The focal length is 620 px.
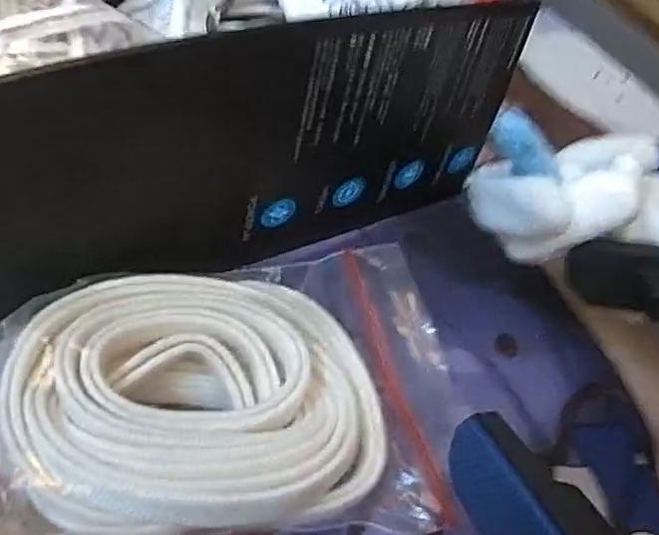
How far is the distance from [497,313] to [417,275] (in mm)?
27

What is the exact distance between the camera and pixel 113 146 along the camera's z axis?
0.108 meters

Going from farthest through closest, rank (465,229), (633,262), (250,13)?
1. (465,229)
2. (250,13)
3. (633,262)

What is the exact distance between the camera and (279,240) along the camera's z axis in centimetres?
16.4

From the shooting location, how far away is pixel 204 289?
13.6 cm

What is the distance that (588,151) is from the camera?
0.155 meters

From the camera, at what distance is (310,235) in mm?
170

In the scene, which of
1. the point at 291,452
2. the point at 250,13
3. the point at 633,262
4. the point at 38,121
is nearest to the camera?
the point at 38,121

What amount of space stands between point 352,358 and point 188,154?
5.9 centimetres

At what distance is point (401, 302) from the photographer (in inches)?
6.28

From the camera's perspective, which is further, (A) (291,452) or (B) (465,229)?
(B) (465,229)

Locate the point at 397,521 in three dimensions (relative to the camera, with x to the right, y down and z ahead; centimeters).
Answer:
(1.7, 5.7, 13.1)

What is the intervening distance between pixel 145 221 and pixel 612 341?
144mm

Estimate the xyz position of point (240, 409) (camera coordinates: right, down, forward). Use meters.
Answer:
(-0.017, 0.028, 0.118)

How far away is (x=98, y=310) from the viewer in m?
0.123

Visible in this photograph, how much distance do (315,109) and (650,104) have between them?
242 millimetres

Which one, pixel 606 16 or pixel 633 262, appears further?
pixel 606 16

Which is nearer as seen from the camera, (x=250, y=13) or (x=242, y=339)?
(x=242, y=339)

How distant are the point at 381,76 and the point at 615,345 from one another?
0.112m

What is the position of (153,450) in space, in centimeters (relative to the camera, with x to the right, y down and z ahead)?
(-3.1, 3.4, 10.5)

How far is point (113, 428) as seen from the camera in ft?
0.347

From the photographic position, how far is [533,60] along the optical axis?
0.924ft

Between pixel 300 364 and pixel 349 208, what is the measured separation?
2.16 inches
